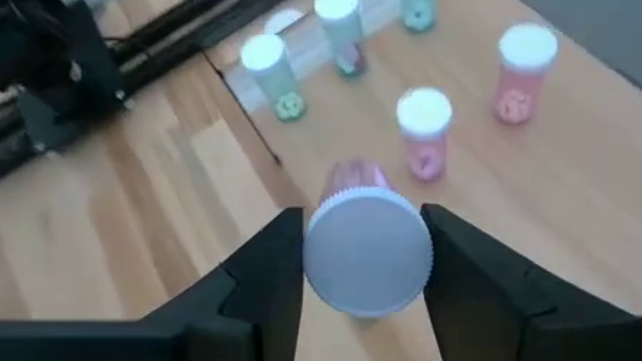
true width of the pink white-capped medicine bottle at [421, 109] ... 2 cm.
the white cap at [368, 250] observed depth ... 9 cm.
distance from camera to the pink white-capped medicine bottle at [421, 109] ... 23 cm.
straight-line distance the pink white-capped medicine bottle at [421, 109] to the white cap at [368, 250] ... 14 cm.
